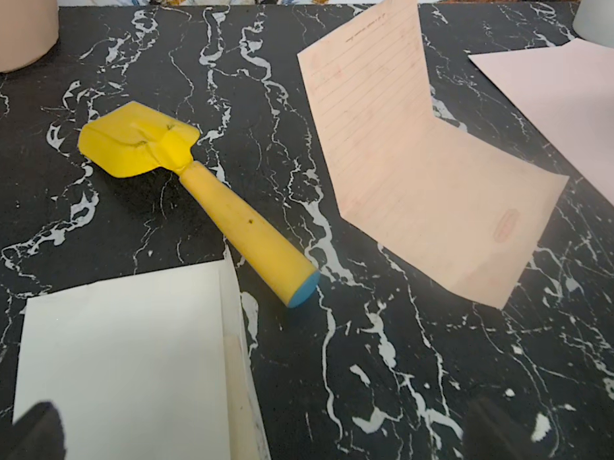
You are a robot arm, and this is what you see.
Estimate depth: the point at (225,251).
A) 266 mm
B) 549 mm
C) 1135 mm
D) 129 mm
A
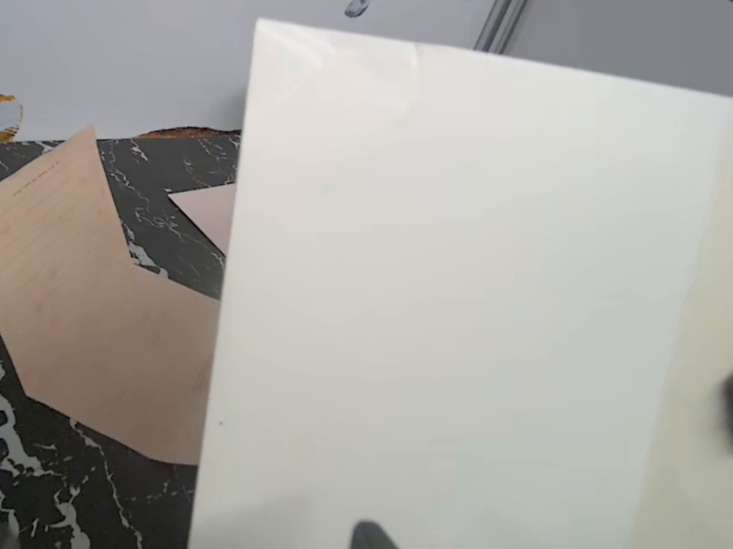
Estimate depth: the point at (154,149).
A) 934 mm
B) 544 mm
B
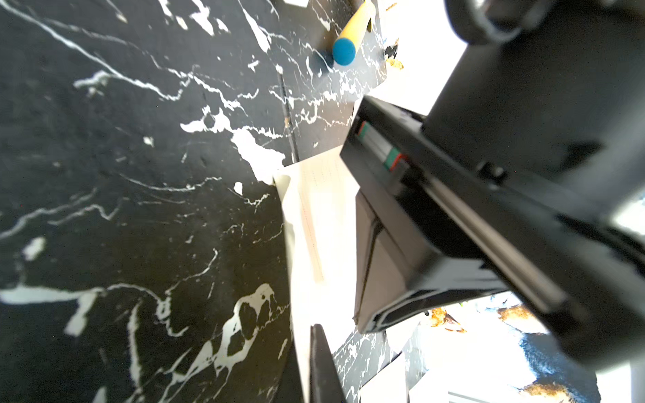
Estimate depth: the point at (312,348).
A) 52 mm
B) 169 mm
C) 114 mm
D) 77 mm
D
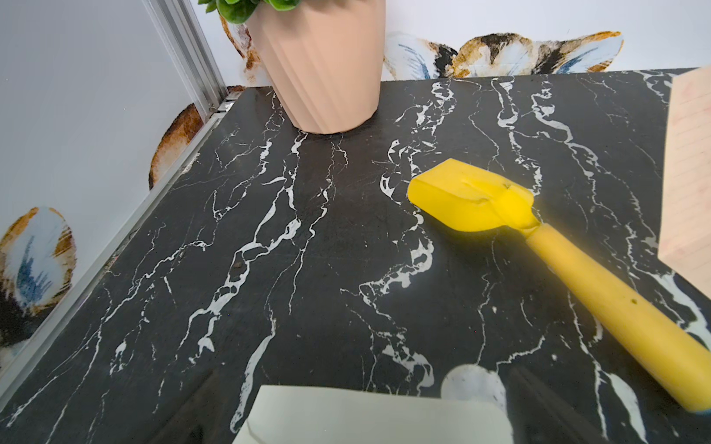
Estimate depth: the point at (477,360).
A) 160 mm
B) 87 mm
A
